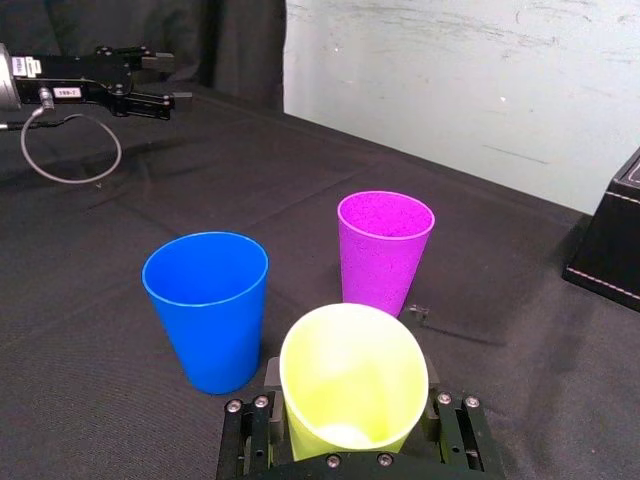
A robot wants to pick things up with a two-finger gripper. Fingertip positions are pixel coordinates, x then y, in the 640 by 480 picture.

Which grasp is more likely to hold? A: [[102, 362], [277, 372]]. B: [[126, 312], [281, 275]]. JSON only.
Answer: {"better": "B", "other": "slips"}

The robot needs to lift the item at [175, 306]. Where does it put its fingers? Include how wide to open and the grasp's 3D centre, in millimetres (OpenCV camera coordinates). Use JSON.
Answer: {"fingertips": [[131, 321], [287, 291]], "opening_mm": 86, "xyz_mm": [-62, 33, 221]}

